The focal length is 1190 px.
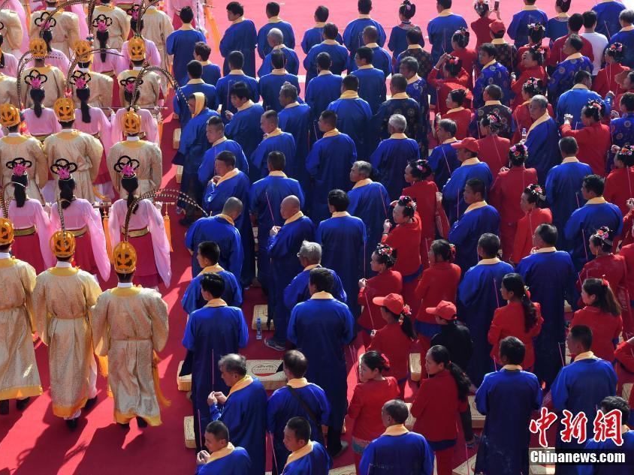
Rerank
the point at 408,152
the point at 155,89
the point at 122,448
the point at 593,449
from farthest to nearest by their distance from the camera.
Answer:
1. the point at 155,89
2. the point at 408,152
3. the point at 122,448
4. the point at 593,449

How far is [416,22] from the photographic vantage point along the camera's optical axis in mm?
20010

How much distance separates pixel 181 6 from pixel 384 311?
33.7ft

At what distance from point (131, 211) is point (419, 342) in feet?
9.26

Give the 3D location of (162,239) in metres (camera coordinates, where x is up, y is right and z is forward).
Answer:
(-0.01, -1.49, 11.43)

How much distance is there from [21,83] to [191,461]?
636 cm

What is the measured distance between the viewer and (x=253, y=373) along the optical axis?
35.0 feet

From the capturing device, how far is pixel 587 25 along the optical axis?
578 inches

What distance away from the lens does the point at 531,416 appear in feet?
31.0

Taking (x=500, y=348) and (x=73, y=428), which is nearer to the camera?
(x=500, y=348)

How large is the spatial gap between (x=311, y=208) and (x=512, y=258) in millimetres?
2616

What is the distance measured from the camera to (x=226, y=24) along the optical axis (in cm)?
1987

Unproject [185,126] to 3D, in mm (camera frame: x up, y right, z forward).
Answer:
(1213, -1431, 12937)

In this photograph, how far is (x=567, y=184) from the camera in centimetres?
1128

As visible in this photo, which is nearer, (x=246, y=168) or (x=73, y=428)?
(x=73, y=428)

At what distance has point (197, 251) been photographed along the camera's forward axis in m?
10.2

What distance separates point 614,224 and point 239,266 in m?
3.34

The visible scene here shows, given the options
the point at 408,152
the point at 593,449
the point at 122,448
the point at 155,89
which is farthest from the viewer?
the point at 155,89

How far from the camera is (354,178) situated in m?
11.0

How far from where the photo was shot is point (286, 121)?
42.0 ft

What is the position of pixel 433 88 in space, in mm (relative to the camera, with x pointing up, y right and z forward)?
(1950, 1514, 15485)

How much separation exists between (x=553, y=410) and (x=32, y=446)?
4308 mm
